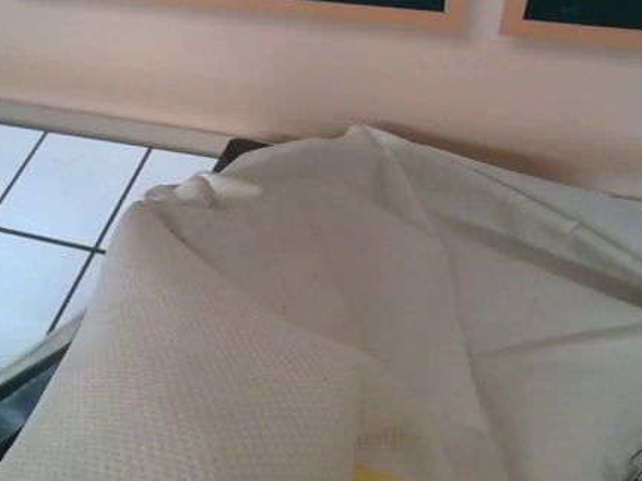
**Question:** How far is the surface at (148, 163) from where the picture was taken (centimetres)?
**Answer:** Approx. 45.3 cm.

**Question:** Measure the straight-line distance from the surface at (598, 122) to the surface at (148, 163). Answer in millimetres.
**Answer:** Approx. 315 mm.

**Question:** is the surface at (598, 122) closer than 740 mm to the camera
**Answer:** Yes.

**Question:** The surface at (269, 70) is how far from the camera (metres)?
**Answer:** Approx. 0.410 m.

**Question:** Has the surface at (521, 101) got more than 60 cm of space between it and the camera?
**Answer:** No.

